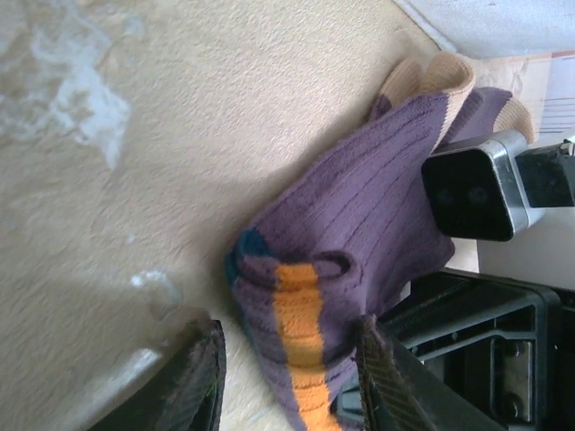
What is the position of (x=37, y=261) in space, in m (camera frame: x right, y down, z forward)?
(-0.045, 0.008, 0.063)

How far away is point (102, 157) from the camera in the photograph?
69mm

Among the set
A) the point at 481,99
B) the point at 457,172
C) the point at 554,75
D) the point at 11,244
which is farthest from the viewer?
the point at 554,75

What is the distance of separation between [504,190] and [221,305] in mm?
116

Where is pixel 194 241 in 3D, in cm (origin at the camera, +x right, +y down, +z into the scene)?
(-2.3, 0.6, 8.8)

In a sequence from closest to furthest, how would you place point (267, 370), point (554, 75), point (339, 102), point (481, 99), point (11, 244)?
point (11, 244) < point (267, 370) < point (339, 102) < point (481, 99) < point (554, 75)

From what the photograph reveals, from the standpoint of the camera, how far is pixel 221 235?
94 mm

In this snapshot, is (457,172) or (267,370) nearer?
(267,370)

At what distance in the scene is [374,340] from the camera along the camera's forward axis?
0.258 feet

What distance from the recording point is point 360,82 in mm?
134

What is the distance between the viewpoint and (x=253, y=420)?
0.115m

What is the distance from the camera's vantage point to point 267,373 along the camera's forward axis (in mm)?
106

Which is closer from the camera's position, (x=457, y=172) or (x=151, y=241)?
(x=151, y=241)

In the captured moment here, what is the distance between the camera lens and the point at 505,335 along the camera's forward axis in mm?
124

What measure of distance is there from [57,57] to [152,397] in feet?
0.201

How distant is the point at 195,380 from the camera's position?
0.230ft

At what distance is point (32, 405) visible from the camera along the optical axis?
6.6 cm

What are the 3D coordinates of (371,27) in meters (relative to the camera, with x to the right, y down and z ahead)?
(0.032, -0.072, 0.134)

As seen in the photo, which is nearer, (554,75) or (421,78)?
(421,78)

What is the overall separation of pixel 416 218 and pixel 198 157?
0.109 meters

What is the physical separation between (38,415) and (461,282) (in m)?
0.149

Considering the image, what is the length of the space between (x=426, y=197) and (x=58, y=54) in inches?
5.88
